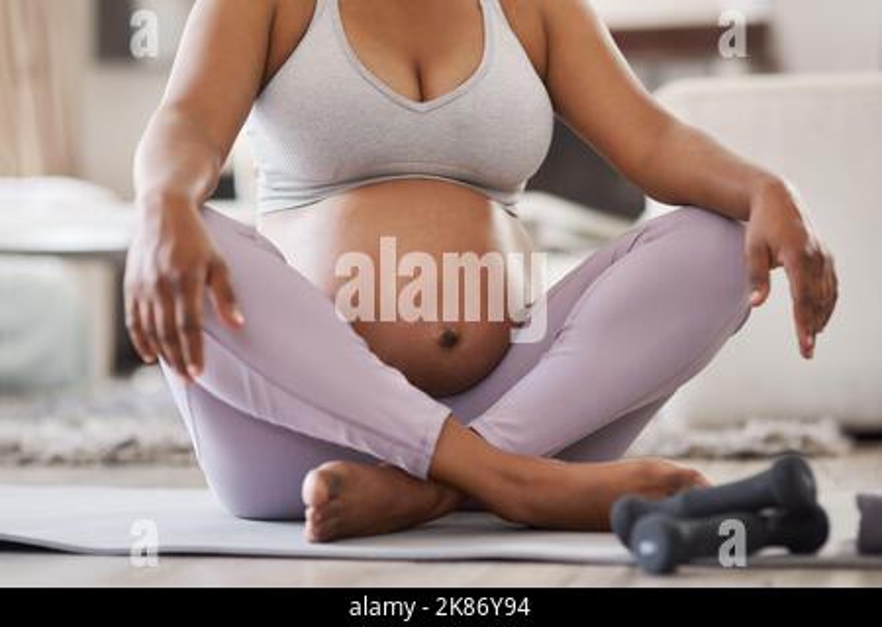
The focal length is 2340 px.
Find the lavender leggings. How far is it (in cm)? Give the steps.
Pixel: (514, 408)
Opposite edges: (185, 416), (745, 310)
Apparent size = sqrt((745 - 185)^2 + (416 - 310)^2) = 570 px
Physical size ≈ 57.0 cm
Distance = focal length * physical size / apparent size = 2340 * 57.0 / 570 = 234.0 cm
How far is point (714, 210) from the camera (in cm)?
235.2
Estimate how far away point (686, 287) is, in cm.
232.2
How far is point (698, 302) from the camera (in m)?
2.325
